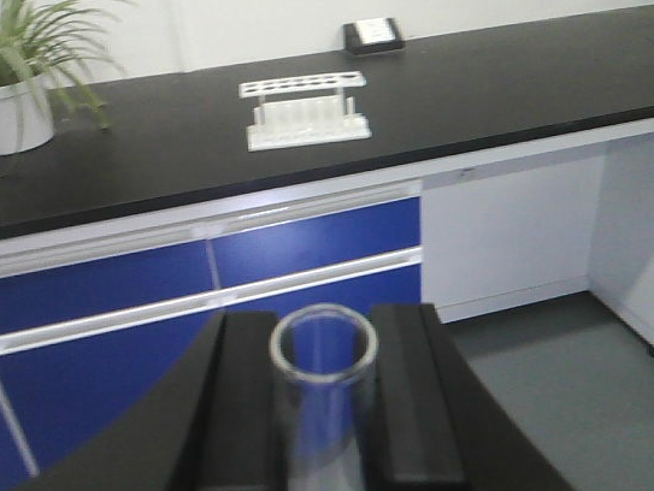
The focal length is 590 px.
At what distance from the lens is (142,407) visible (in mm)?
84

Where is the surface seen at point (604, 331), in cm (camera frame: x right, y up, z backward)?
(77.3, -23.8, -170.2)

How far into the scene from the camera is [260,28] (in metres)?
1.514

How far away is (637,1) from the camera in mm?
1781

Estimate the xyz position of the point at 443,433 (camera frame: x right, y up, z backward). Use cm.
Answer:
(1.6, -2.6, -8.4)

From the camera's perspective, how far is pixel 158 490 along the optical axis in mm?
66

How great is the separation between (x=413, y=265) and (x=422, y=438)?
106.1 cm

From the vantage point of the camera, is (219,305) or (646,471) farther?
(646,471)

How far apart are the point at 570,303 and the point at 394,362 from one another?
1.864m

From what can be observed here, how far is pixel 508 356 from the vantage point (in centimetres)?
164.3

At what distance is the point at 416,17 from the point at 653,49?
0.593 meters

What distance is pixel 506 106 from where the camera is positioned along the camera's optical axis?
1.129 meters

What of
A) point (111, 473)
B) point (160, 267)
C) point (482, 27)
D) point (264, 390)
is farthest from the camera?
point (482, 27)

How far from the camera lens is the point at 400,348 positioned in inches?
4.06

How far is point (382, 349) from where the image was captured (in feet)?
0.335

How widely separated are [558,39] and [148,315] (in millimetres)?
1213

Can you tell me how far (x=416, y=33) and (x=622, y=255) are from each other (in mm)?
830

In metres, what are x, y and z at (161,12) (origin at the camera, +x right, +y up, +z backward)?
(-0.406, 0.574, -1.429)

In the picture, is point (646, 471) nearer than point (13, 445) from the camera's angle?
No

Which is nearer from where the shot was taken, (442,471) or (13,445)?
(442,471)

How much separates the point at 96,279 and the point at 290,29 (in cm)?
88.5

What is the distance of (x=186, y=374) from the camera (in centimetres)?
9.3

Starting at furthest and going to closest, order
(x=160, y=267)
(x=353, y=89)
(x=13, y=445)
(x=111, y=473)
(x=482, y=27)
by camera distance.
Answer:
(x=482, y=27) > (x=353, y=89) > (x=13, y=445) > (x=160, y=267) > (x=111, y=473)
